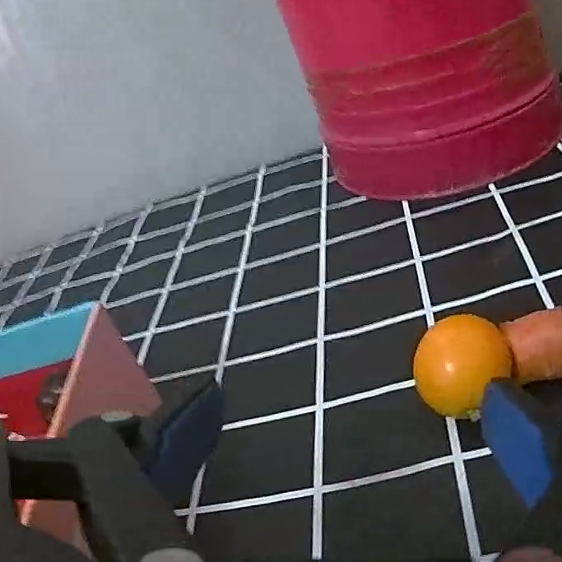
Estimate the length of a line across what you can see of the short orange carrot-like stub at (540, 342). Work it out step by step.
Actual size: about 2.3 cm
Opposite edges: (531, 312), (551, 380)
Size in pixels = sqrt((551 - 531)^2 + (380 - 312)^2) = 71 px
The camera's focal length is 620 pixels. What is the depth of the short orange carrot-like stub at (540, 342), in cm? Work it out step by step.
Depth = focal length * actual size / size in pixels = 620 * 2.3 / 71 = 20.1 cm
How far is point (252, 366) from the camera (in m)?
0.257
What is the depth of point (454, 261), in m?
0.274
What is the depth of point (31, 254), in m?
0.464
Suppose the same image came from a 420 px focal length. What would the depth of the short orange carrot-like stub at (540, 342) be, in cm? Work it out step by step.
Depth = focal length * actual size / size in pixels = 420 * 2.3 / 71 = 13.6 cm
